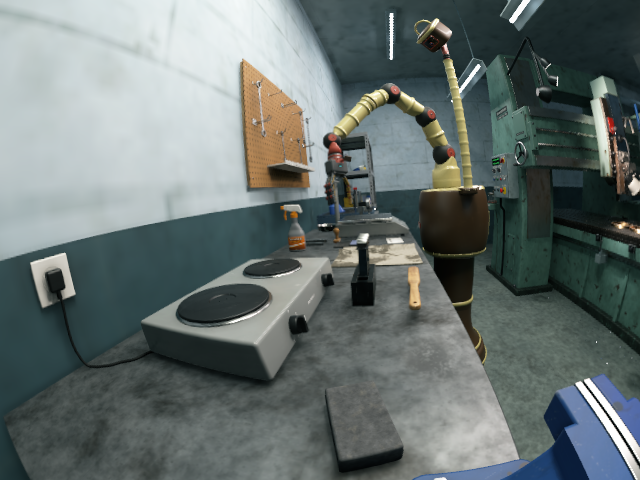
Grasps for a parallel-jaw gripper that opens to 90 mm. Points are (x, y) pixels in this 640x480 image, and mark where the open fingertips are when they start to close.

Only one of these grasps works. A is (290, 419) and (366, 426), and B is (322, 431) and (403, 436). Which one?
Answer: B

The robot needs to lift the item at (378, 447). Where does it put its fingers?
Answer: [[321, 434], [395, 419]]

